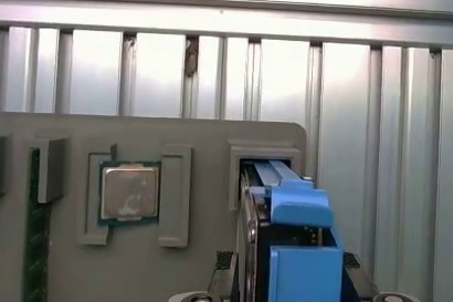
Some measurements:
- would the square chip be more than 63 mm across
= Nope
